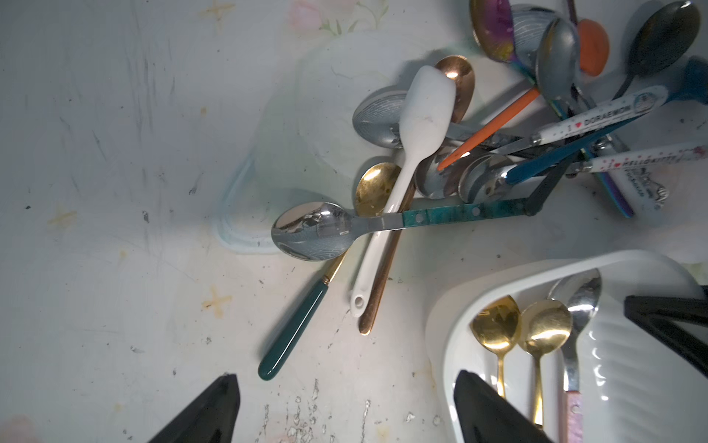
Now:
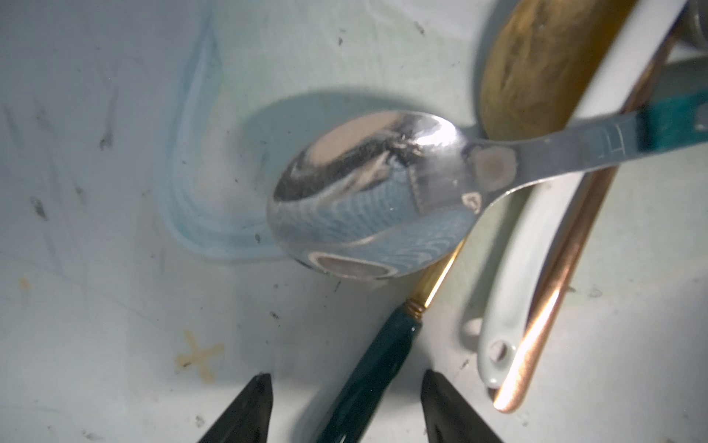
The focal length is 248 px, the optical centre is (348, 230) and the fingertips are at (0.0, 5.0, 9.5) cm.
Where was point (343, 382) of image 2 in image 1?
[289, 316]
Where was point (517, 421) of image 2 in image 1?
[370, 341]
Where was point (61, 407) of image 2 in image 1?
[120, 330]
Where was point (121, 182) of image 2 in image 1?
[195, 210]
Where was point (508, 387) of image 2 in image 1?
[365, 321]
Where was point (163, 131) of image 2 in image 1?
[222, 191]
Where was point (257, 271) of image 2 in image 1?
[255, 259]
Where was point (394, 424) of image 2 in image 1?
[313, 342]
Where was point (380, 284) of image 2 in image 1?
[312, 269]
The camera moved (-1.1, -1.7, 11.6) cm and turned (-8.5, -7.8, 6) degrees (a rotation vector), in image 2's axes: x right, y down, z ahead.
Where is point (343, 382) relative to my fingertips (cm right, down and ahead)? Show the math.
In image 1: (289, 316)
Lens distortion: small
Without the rotation = (289, 316) rotated by (8.5, 7.8, -6) degrees = (332, 279)
Shift in y = 279 - 382 = -103 px
Pixels from centre = 279 - 230 = 49 px
Depth = (focal length × move down - pixels from centre × move ahead) / shift = (248 × (-1.7) - 49 × 11.6) / (-103) = (-421.6 - 568.4) / (-103) = -990 / (-103) = 9.6 cm
Right of the camera ≈ -0.2 cm
Down from the camera ≈ 5.5 cm
Offset = (right, down, depth) - fingertips = (-0.2, 5.5, 9.6) - (0.0, 5.0, 9.5) = (-0.2, 0.5, 0.1) cm
Is that point where the fingertips would close? yes
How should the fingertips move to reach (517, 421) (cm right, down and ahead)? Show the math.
In image 1: (370, 341)
Lens distortion: small
Without the rotation = (370, 341) rotated by (8.5, 7.8, -6) degrees = (412, 297)
Shift in y = 297 - 421 = -124 px
Pixels from centre = 297 - 230 = 67 px
Depth = (focal length × move down - pixels from centre × move ahead) / shift = (248 × (-1.7) - 67 × 11.6) / (-124) = (-421.6 - 777.2) / (-124) = -1198.8 / (-124) = 9.7 cm
Right of the camera ≈ 6.6 cm
Down from the camera ≈ 7.0 cm
Offset = (right, down, depth) - fingertips = (6.6, 7.0, 9.7) - (0.0, 5.0, 9.5) = (6.6, 2.0, 0.2) cm
Is that point where the fingertips would close? no
